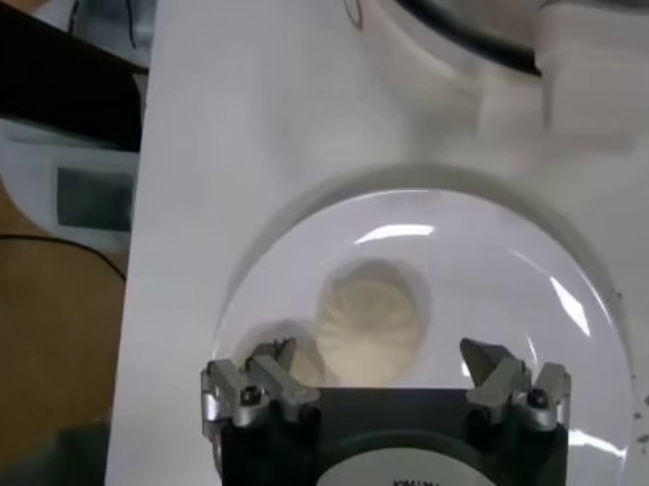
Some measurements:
Question: I'd like to know the distance between the plate at pixel (539,283) and the spot at (184,268). Measure in cm.
Answer: 28.6 centimeters

Question: Please report the distance between the lens and the spot at (184,268). Measure in cm.
Answer: 37.2 centimeters

Question: How far is the spot at (619,291) from the spot at (545,71) (cm)?
Answer: 24.3 centimeters

Question: how far is the spot at (545,435) from the spot at (598,185) in real life
Measure in cm.
Answer: 26.2 centimeters

Question: Find the depth of the plate at pixel (539,283). Measure in cm.
Answer: 31.6 centimeters

Question: The spot at (23,407) or the spot at (545,435), farther from camera?
Answer: the spot at (23,407)

